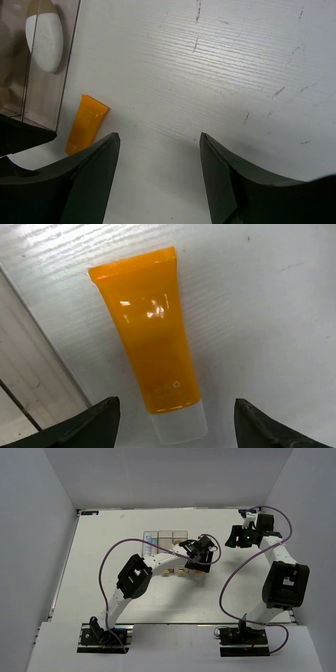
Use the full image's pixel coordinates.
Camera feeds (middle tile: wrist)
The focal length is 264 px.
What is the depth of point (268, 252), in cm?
15.3
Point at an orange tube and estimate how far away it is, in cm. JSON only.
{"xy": [151, 332], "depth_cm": 14.3}
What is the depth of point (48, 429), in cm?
9.6
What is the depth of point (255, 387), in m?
0.189
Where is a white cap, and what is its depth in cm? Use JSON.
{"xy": [178, 423], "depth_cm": 16.9}
